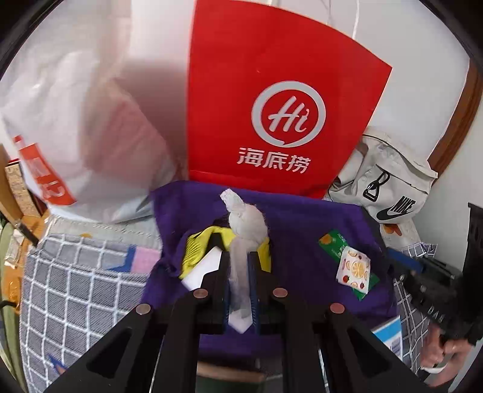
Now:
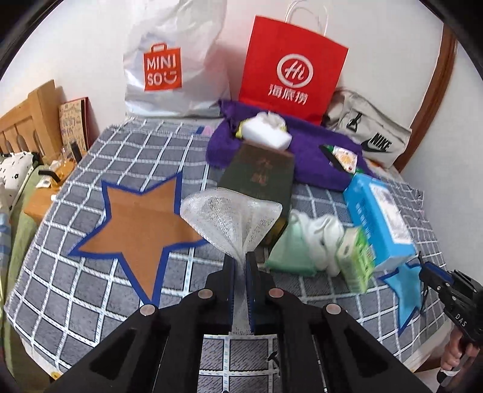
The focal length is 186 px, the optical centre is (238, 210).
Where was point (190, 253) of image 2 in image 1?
out of view
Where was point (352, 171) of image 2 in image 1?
[364, 289]
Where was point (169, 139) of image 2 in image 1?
[92, 283]
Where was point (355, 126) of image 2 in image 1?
[375, 192]
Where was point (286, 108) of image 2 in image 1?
[272, 182]
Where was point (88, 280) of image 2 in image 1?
out of view
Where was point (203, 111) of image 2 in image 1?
[130, 216]
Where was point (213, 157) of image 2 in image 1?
hidden
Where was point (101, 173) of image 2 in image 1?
[44, 339]
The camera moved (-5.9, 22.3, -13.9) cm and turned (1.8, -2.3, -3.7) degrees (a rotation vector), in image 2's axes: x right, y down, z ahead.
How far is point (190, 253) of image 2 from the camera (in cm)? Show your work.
Same point in image 1: out of view, so can't triangulate
Estimated depth ≈ 19.3 cm
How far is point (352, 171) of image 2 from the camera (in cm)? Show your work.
Same point in image 1: (364, 289)
Lens distortion: too large to triangulate
Estimated depth ≈ 34.5 cm
